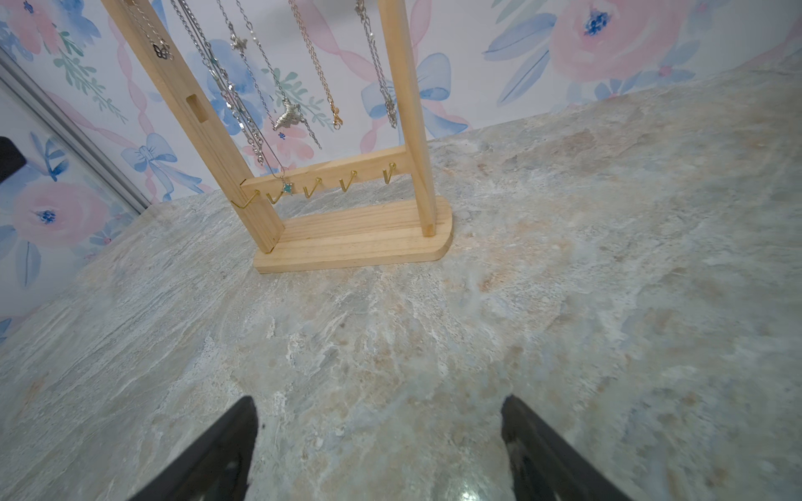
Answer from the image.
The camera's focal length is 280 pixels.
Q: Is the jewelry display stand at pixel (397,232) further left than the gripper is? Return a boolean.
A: false
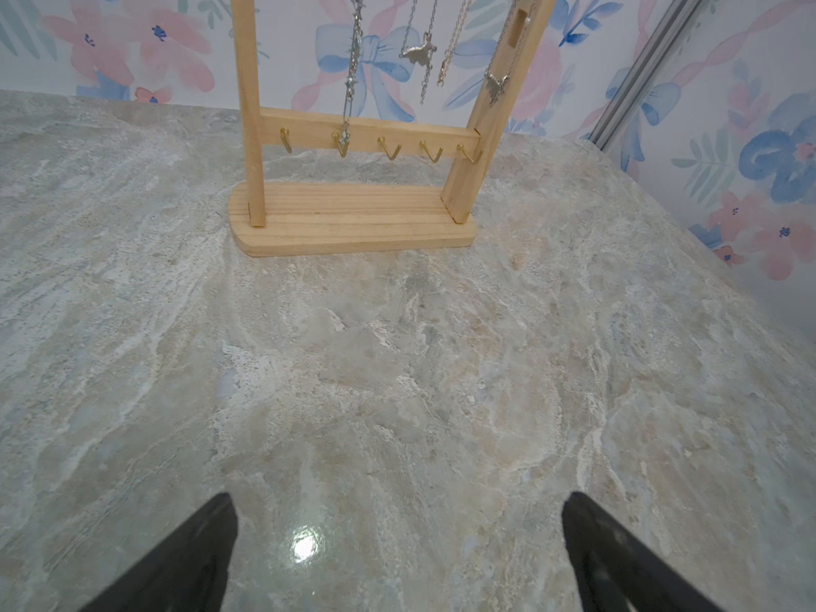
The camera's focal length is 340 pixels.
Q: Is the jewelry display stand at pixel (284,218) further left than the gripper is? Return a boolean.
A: true
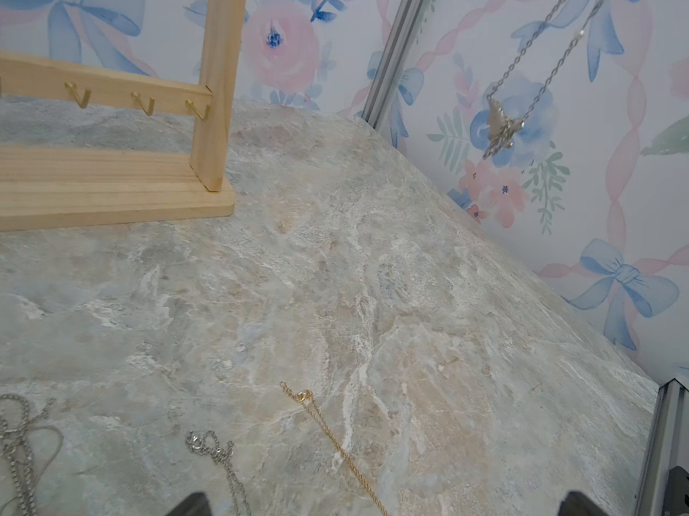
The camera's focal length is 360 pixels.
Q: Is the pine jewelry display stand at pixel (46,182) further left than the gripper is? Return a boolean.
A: true
